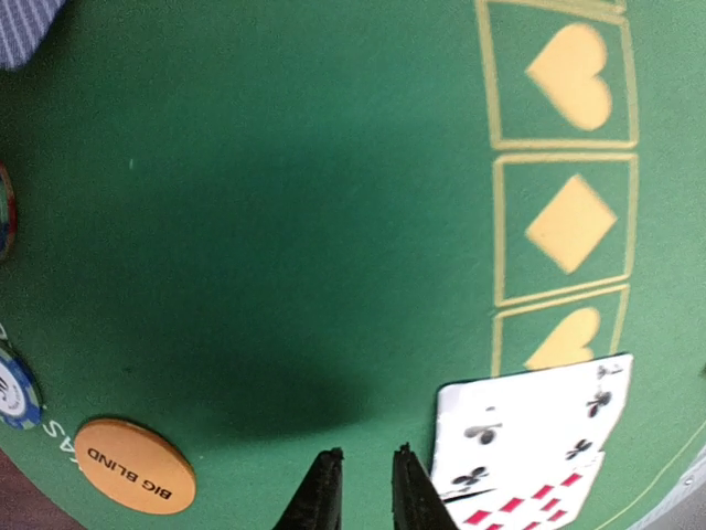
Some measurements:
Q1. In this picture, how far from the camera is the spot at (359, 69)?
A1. 7.7 cm

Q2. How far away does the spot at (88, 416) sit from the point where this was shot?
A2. 9.7 cm

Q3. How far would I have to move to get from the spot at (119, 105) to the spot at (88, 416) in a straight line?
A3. 10.0 cm

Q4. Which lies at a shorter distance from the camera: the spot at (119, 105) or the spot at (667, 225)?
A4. the spot at (119, 105)

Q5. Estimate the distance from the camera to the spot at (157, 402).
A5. 9.8 cm

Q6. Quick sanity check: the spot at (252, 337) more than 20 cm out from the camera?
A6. no

